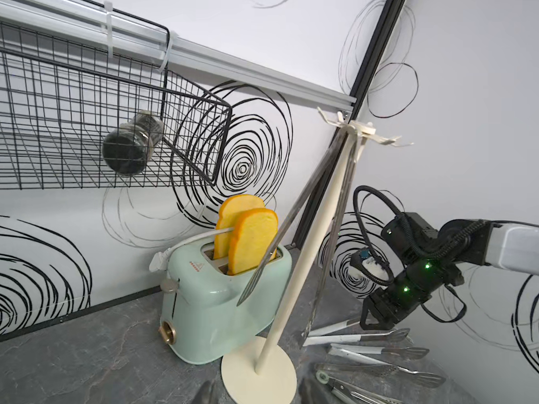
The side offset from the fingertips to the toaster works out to eight centimetres to the left.
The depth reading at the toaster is forty centimetres.
